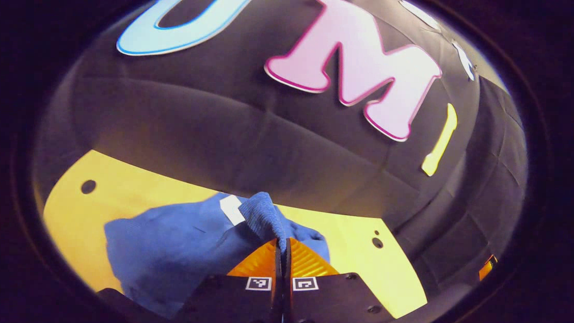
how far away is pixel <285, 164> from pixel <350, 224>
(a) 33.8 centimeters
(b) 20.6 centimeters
(a)
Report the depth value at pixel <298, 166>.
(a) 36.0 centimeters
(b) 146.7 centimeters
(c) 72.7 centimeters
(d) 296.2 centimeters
(a)
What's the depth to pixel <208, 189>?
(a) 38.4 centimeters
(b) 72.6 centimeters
(a)
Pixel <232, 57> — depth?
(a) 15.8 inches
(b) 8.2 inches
(b)
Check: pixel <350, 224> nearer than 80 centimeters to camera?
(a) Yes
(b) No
(a)
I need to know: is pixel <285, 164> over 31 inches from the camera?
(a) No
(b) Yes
(a)
